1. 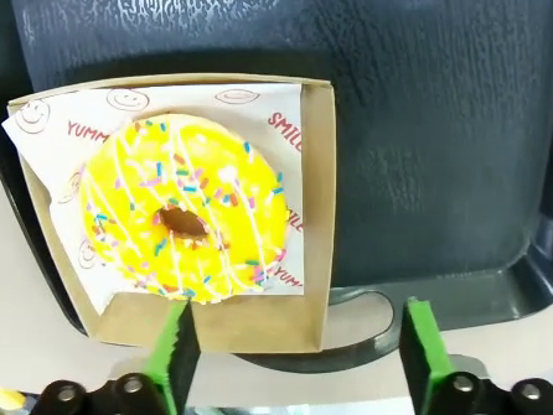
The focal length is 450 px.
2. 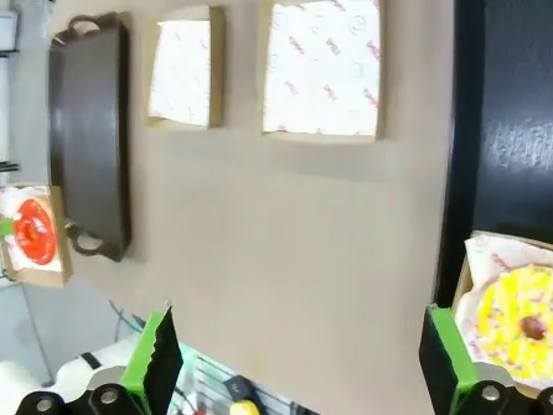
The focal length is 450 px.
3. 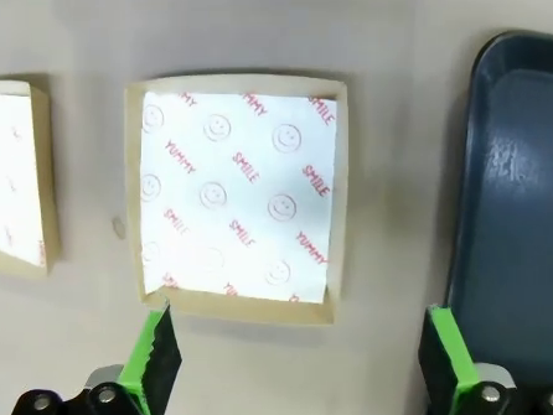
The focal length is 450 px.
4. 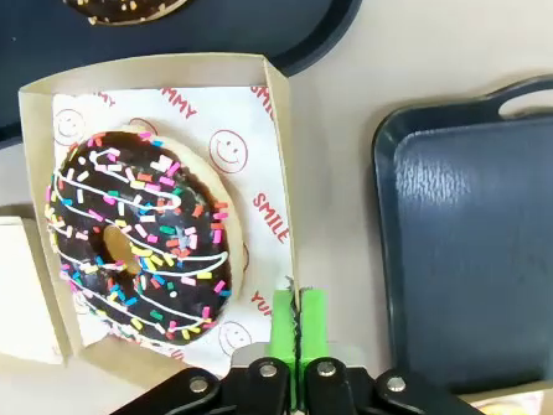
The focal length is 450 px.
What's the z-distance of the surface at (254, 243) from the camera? About 17.5 centimetres.
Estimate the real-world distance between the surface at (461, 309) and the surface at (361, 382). About 26.7 centimetres.
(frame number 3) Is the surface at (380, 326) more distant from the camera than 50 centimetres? No.
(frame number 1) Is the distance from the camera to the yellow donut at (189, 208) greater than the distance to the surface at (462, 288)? No.
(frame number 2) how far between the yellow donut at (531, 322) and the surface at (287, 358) About 29.8 centimetres.
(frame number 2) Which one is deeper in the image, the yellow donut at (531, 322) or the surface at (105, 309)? The surface at (105, 309).
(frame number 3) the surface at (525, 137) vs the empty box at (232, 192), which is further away The empty box at (232, 192).
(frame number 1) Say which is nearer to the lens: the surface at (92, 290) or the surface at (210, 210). The surface at (210, 210).
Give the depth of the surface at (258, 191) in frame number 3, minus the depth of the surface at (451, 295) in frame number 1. 4.3 centimetres.
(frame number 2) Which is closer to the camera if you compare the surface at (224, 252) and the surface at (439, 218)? The surface at (439, 218).
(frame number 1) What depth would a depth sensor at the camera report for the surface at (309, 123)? About 16.7 centimetres.
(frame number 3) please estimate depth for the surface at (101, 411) About 8.8 centimetres.
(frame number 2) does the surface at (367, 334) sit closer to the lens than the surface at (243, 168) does Yes.
